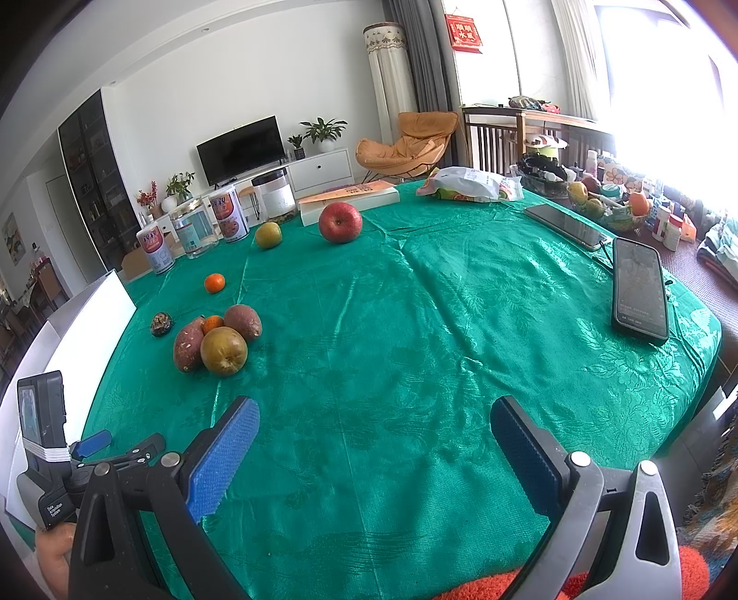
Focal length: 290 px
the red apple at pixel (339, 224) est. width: 68 mm.
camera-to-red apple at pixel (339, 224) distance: 414 mm.
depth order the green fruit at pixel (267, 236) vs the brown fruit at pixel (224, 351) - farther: The green fruit.
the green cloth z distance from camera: 166 mm.
